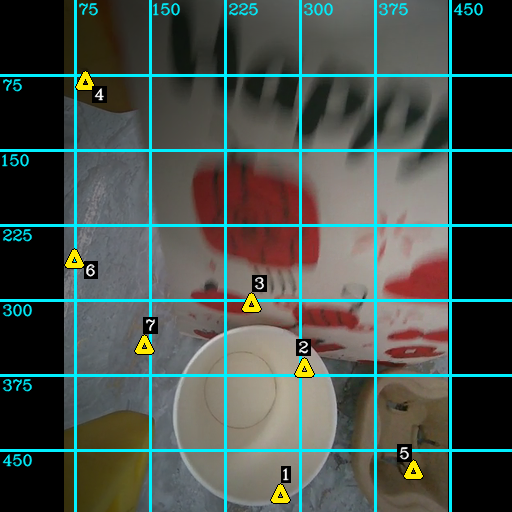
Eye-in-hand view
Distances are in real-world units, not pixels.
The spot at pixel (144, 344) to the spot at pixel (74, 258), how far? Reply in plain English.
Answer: It comes to 10.8 centimeters.
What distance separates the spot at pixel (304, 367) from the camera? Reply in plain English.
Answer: It's 20.1 centimeters away.
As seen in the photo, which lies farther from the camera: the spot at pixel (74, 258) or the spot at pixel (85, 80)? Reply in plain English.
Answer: The spot at pixel (74, 258), by depth.
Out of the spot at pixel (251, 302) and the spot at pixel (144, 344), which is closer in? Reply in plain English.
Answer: Going with the spot at pixel (251, 302).
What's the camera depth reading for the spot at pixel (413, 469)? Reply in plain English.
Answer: Somewhere near 26.6 centimeters.
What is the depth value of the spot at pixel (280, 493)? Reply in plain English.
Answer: It's 17.2 centimeters away.
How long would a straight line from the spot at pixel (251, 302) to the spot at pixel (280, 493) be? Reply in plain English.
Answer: That's roughly 10.6 centimeters.
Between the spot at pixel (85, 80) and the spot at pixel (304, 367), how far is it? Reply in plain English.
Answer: 18.3 centimeters or so.
